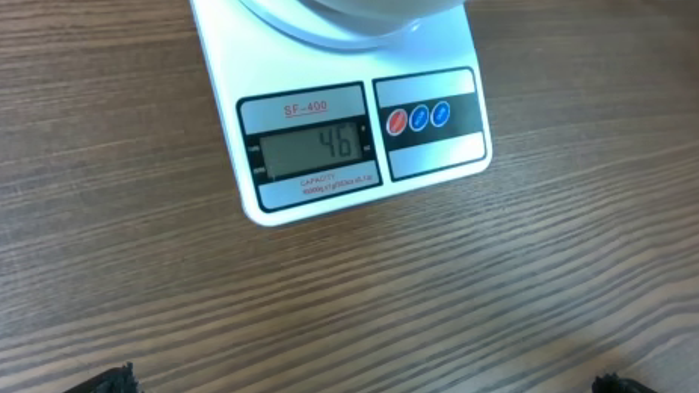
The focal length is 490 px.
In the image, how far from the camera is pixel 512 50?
0.327 m

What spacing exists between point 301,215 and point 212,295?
0.190ft

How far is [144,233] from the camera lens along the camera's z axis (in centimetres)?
23.2

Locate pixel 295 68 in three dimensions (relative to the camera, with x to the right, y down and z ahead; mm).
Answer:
(-26, -62, 245)

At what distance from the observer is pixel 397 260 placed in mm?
278

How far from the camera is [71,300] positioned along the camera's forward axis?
0.219m

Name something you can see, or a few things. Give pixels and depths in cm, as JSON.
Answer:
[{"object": "scale", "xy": [349, 139], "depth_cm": 25.6}]

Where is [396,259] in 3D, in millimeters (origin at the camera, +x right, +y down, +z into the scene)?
(27, 36, 277)

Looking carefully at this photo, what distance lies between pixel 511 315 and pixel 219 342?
177 mm

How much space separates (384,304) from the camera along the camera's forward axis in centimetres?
27.1

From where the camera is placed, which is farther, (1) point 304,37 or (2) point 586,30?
(2) point 586,30

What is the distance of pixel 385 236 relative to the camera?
0.277m

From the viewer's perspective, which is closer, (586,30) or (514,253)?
(514,253)

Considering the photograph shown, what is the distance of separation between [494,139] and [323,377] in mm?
179

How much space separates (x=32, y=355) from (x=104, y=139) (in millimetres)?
98

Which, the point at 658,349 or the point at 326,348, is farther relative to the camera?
the point at 658,349

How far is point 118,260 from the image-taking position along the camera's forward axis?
227 millimetres

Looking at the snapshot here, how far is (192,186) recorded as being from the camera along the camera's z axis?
9.56 inches
